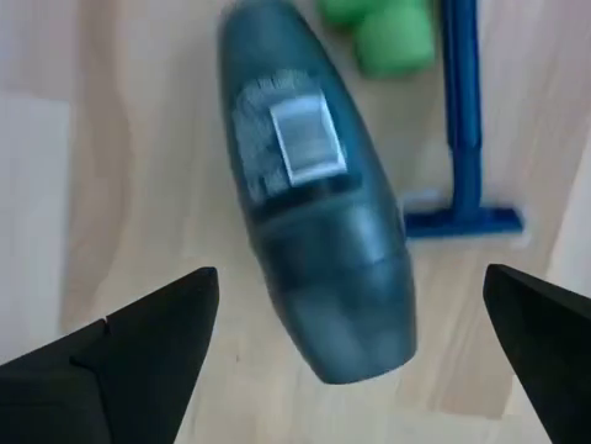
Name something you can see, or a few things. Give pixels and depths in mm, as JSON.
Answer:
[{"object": "grey oval bottle", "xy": [315, 228], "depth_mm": 101}, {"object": "blue razor", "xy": [462, 123], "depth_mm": 126}, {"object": "green tube", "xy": [377, 28], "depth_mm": 115}]

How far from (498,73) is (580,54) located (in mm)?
27

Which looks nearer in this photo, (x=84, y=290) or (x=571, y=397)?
(x=571, y=397)

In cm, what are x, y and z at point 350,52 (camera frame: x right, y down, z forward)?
(1.8, -5.5, 12.9)

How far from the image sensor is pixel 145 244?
148 millimetres

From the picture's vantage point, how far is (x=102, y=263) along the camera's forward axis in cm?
15.1

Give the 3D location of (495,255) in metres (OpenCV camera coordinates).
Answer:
(0.071, 0.012, 0.138)

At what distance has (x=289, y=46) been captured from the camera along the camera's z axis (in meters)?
0.108

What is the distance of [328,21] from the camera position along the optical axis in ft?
0.413

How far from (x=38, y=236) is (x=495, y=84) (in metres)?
0.168

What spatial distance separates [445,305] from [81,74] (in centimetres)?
14.9

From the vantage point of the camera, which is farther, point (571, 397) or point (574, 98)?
point (574, 98)

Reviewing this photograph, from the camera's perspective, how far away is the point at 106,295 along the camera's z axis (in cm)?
15.3

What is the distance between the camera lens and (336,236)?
100 millimetres

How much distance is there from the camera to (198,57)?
5.26 inches

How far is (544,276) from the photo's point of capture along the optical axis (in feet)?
0.451

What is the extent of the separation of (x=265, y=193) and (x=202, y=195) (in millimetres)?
45
